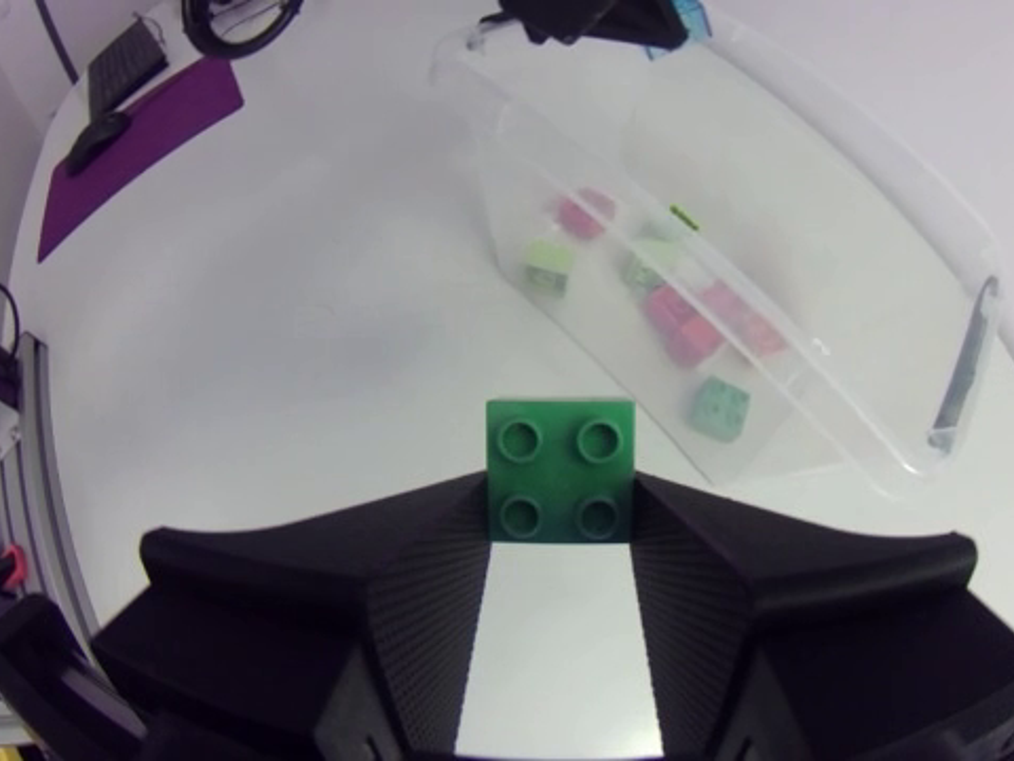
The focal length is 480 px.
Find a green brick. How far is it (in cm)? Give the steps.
Position in the image: (565, 470)
Endpoints: (486, 470), (634, 470)
Apparent size = 634 − 486 = 148 px
Physical size ≈ 3.1 cm
Depth = focal length × physical size ÷ apparent size = 480 × 3.1 ÷ 148 = 10.1 cm
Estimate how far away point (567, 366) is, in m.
0.320
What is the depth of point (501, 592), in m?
0.254
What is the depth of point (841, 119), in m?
0.222
